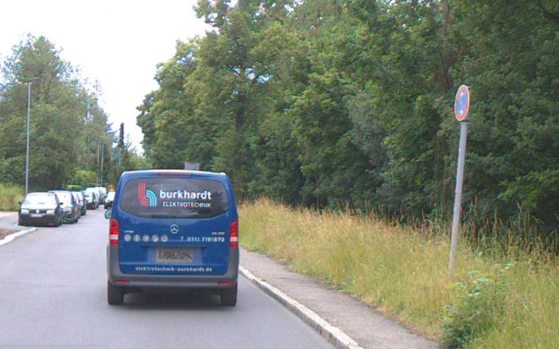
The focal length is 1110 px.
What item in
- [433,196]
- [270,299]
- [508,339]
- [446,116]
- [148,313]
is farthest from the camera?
[433,196]

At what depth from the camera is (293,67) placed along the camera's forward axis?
71334 millimetres

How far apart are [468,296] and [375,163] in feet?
113

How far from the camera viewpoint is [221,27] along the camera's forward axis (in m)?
66.9

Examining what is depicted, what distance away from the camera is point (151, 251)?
48.1 ft

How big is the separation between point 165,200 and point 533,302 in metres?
5.56

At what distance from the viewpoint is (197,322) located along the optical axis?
14876 mm

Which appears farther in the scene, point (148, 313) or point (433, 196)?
point (433, 196)

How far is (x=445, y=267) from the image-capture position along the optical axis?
49.2 feet

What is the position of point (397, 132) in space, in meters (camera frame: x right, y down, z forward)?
(4.01, -1.35, 38.36)

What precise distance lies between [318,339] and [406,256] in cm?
453

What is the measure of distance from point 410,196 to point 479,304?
101 feet

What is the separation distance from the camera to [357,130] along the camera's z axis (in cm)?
4617

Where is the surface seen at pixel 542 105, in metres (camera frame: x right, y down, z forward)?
(6.28, -1.56, 26.96)

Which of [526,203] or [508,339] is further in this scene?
[526,203]

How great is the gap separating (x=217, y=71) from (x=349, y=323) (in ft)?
177

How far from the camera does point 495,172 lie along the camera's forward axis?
2840 cm

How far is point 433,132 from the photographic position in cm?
3529

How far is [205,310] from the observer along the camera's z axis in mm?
16629

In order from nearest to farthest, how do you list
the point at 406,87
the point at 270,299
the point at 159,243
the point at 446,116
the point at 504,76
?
the point at 159,243, the point at 270,299, the point at 504,76, the point at 446,116, the point at 406,87

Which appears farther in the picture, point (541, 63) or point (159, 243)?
point (541, 63)

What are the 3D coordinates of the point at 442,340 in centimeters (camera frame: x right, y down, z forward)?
(183, 178, 1256)

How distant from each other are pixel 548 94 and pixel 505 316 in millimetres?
16930
